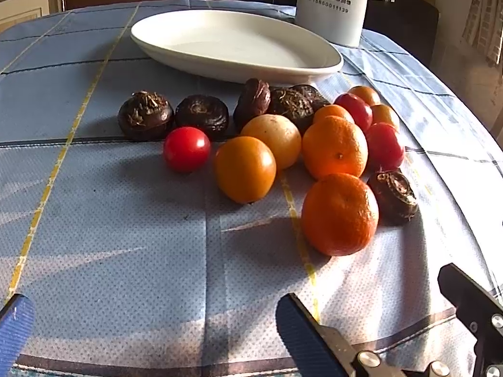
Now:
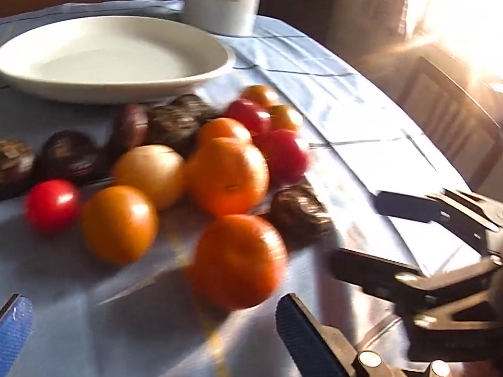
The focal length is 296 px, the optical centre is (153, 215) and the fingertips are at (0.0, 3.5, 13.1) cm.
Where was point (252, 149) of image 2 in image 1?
[358, 130]
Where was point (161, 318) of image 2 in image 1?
[269, 253]
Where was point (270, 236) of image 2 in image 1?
[368, 192]
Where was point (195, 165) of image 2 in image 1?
[309, 137]
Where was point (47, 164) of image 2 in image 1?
[182, 118]
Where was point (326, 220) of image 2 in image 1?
[414, 205]
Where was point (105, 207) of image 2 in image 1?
[239, 149]
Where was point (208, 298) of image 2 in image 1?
[312, 244]
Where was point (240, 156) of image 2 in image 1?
[348, 131]
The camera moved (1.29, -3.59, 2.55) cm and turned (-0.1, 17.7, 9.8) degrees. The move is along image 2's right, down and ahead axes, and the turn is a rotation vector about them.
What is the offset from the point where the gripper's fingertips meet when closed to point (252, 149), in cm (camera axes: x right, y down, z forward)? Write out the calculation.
In image 1: (358, 130)
Lens distortion: too large to triangulate
Depth by eye ~ 15.8 cm
Right of the camera ~ 5.6 cm
Down from the camera ~ -3.7 cm
From the fingertips = (right, down, depth) - fingertips = (5.6, -3.7, 15.8) - (0.0, 3.5, 13.1) = (5.6, -7.2, 2.7) cm
If I closed now, would that point be between the fingertips? no
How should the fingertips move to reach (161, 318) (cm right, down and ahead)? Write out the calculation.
In image 1: (269, 253)
Lens distortion: small
Without the rotation = (269, 253) rotated by (0.1, -17.7, -9.8) degrees = (177, 238)
Parallax in y = 238 - 318 = -80 px
Pixels from centre = 238 - 215 = 23 px
Depth = (focal length * move down - pixels from centre * move ahead) / parallax = (296 * (-3.59) - 23 * 2.55) / (-80) = (-1062.64 - 58.65) / (-80) = -1121.29 / (-80) = 14.0 cm
Right of the camera ~ 0.4 cm
Down from the camera ~ 5.1 cm
From the fingertips = (right, down, depth) - fingertips = (0.4, 5.1, 14.0) - (0.0, 3.5, 13.1) = (0.4, 1.6, 0.9) cm
If I closed now, would that point be between the fingertips? no
